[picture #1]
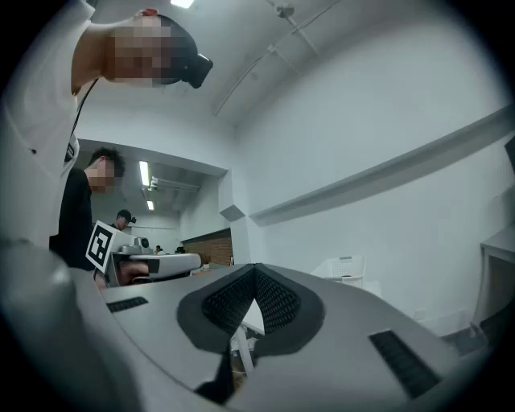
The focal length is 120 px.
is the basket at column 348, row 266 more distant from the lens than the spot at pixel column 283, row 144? No.
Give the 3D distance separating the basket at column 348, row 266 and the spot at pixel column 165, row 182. Roughly 401.6 cm.
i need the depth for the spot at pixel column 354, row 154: Roughly 69.3 cm.
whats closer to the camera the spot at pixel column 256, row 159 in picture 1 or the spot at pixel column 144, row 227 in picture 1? The spot at pixel column 256, row 159 in picture 1.
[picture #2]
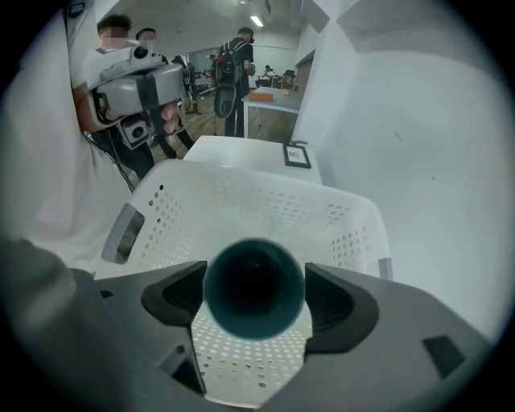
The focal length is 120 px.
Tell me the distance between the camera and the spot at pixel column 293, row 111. Roughly 110.7 cm.
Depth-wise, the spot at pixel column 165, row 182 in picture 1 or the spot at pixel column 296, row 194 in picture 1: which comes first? The spot at pixel column 296, row 194 in picture 1.
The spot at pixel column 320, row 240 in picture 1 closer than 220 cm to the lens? Yes.
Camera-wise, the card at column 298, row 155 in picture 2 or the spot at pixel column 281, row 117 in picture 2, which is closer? The card at column 298, row 155 in picture 2.
